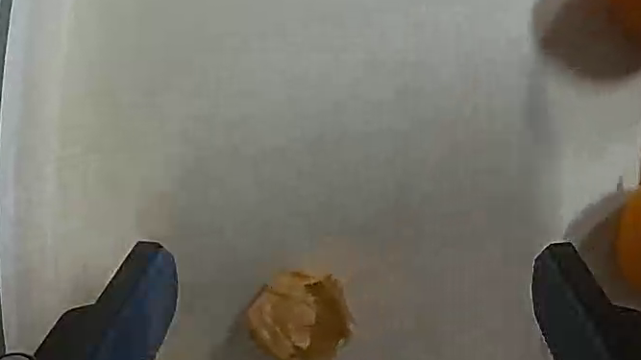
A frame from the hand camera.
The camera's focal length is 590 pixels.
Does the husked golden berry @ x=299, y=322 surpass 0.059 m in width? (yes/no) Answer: no
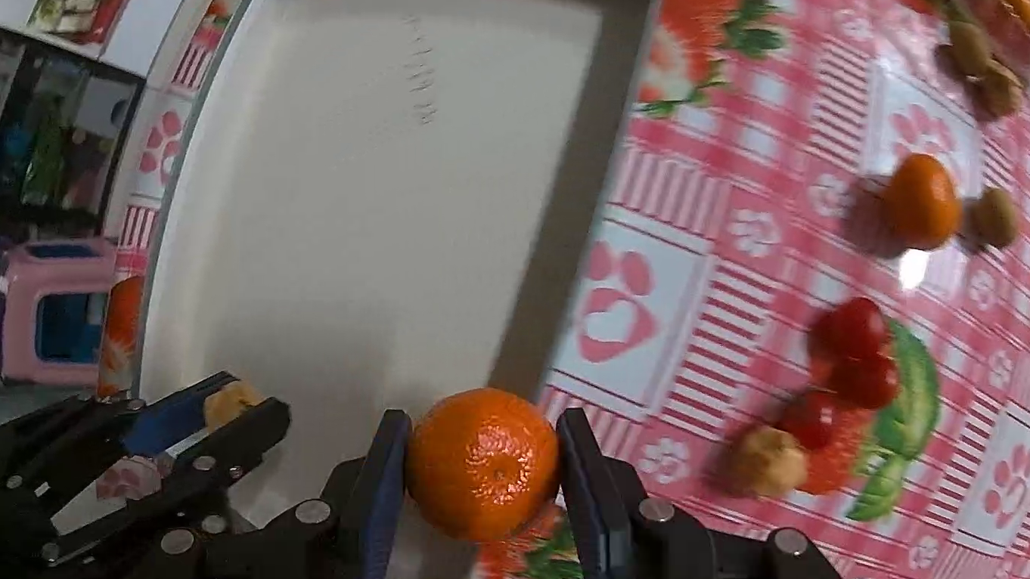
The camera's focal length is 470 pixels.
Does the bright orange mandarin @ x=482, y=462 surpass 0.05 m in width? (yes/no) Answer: no
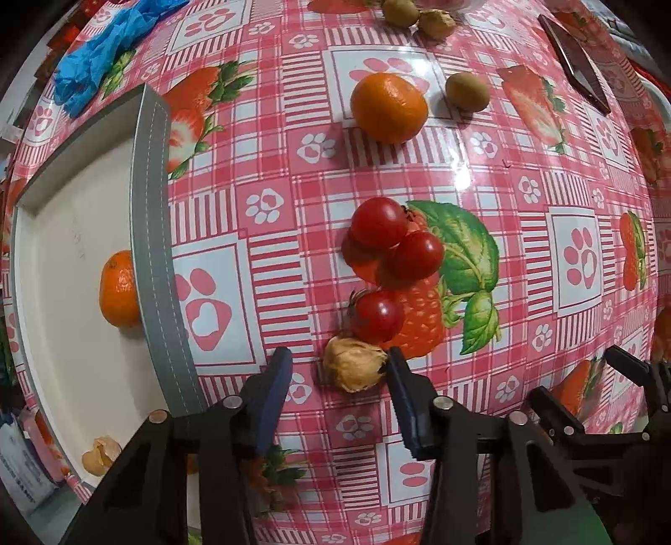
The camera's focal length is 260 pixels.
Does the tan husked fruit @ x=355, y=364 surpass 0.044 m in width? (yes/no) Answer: no
